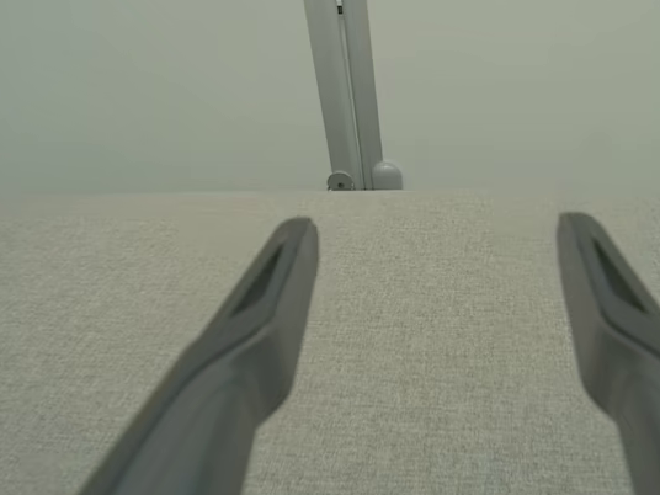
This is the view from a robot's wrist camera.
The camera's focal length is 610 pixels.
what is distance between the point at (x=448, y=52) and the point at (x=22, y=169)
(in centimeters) 63.4 cm
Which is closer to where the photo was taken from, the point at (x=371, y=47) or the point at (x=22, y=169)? the point at (x=371, y=47)
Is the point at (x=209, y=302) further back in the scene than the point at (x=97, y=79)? nope
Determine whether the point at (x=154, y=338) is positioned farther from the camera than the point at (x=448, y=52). nope
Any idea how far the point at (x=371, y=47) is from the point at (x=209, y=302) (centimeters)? 46.7 cm
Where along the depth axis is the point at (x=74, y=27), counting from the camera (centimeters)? 78.3 cm
